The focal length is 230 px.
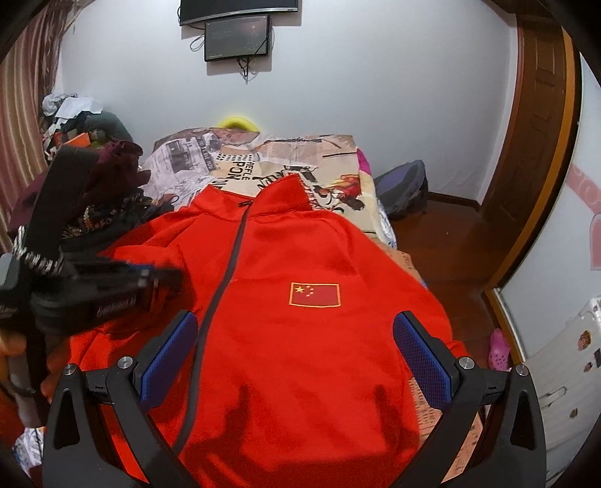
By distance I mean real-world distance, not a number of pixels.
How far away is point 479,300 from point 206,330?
1.29 m

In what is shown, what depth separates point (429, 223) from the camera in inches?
55.04

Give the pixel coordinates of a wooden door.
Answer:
[541,124]

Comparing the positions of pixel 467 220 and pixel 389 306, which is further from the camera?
pixel 467 220

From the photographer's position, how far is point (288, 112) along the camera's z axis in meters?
1.28

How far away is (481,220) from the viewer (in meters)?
1.50

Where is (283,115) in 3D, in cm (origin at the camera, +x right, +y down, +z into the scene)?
(-6.3, -84.8, 129.4)

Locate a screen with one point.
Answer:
(237, 38)

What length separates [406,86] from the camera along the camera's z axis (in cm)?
108.7

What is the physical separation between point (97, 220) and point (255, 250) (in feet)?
0.92

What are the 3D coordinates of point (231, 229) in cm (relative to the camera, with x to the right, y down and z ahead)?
(-9.8, -3.1, 35.7)

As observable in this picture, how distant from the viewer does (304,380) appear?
17.2 centimetres

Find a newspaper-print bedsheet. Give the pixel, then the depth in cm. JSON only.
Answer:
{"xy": [263, 165], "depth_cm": 67.0}

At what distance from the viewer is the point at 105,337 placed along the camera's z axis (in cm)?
21.0

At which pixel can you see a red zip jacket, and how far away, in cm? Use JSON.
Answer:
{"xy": [308, 338], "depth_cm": 21.1}

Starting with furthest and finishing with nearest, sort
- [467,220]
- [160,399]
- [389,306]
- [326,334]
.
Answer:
[467,220]
[389,306]
[326,334]
[160,399]

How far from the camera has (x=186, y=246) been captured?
13.50 inches

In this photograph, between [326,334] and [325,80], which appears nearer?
[326,334]

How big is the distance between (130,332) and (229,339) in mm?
133

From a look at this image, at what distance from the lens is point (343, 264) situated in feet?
0.96

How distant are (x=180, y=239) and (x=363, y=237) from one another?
0.30 meters
